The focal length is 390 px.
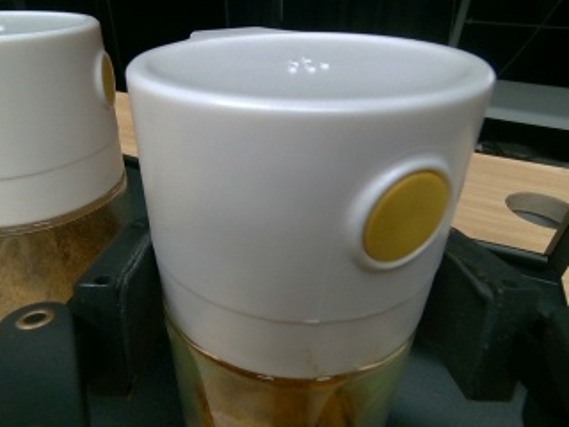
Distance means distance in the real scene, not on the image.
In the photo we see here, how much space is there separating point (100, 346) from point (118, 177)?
1.68 inches

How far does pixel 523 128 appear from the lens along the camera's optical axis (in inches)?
69.69

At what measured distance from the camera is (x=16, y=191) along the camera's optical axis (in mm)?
81

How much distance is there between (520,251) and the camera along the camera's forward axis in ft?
0.642

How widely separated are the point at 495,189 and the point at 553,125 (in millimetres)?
1456

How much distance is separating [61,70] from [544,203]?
11.50 inches

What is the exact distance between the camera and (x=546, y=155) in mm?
1773

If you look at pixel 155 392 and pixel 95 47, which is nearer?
pixel 95 47

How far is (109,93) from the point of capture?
93mm

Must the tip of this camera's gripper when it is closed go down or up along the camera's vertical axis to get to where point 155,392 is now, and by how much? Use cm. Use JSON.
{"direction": "down", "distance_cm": 5.2}

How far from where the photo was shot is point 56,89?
3.04 inches

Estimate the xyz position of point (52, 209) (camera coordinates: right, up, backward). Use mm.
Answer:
(-56, 1, -88)

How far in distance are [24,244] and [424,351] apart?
149mm

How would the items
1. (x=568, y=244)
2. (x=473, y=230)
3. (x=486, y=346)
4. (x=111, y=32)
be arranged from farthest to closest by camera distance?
(x=111, y=32) → (x=473, y=230) → (x=568, y=244) → (x=486, y=346)

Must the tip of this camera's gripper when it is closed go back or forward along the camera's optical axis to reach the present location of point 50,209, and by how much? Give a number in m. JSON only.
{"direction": "back", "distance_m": 0.025}

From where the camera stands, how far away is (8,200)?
0.081m

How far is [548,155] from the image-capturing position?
1.771m

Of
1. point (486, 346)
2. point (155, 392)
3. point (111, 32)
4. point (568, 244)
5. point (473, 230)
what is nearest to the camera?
point (486, 346)

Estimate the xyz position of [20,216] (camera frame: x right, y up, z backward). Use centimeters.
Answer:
(-6.1, -0.1, -8.4)

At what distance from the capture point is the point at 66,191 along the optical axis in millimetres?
88

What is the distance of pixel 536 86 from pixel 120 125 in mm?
1634

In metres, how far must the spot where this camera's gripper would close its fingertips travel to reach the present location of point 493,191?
0.226

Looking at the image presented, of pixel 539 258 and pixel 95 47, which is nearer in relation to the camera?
pixel 95 47

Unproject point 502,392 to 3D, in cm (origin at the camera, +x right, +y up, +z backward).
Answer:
(4.0, -3.3, -7.4)

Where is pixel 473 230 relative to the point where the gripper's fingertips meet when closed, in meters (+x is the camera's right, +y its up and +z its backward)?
(0.114, -0.001, -0.129)

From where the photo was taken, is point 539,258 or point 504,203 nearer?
point 539,258
